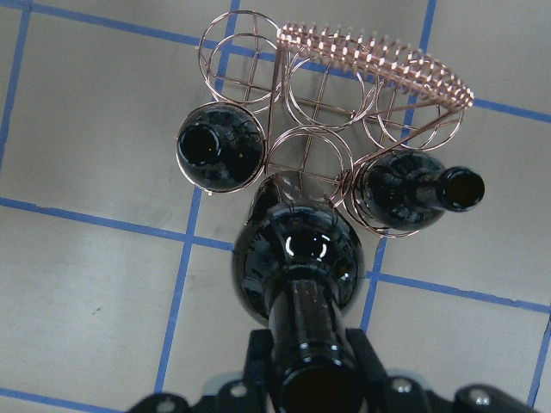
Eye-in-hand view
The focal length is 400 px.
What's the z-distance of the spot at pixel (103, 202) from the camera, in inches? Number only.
19.2
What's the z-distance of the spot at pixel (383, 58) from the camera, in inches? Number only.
7.4
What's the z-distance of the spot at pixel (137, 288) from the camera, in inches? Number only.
19.5
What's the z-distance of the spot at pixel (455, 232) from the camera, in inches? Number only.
19.7
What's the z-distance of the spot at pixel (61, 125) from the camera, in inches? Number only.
19.0
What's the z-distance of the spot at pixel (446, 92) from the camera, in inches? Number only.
7.7
